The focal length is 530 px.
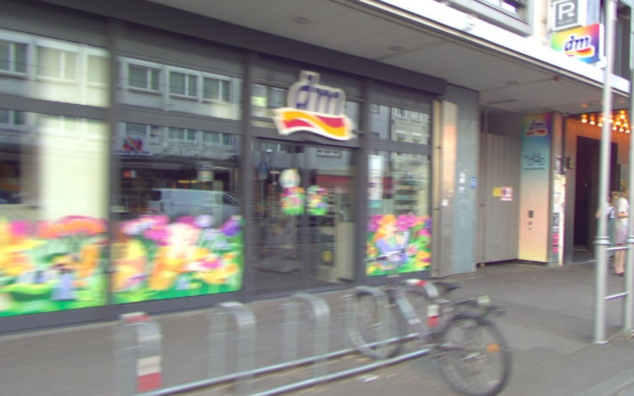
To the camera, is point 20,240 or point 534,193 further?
point 534,193

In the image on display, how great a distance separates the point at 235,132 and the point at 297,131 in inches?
36.0

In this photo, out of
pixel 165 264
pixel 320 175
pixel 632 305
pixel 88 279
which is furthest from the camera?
pixel 320 175

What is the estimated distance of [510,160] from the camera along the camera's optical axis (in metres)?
12.3

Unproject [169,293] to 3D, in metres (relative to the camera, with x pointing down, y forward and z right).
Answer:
(1.07, 6.29, -1.72)

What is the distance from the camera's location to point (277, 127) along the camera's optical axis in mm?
7204

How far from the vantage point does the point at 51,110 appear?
5504 millimetres

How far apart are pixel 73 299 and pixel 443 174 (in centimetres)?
610

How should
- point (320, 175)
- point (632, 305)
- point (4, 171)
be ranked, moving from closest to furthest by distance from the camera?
point (4, 171) → point (632, 305) → point (320, 175)

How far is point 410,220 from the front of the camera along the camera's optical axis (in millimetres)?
8920

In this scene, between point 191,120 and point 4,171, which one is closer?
point 4,171

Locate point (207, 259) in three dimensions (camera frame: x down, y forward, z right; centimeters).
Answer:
(73, 659, -134)

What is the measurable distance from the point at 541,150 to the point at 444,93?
4226 millimetres

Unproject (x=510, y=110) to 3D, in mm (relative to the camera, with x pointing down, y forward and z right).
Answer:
(-2068, 12987, 4755)

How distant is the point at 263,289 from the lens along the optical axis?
7737 millimetres

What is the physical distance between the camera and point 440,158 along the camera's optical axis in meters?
9.31

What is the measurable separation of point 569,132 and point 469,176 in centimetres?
407

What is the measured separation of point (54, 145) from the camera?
5.62 metres

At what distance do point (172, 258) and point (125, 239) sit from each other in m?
0.60

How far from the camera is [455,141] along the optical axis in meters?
9.54

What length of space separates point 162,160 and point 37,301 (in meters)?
24.0

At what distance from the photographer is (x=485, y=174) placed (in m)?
11.6
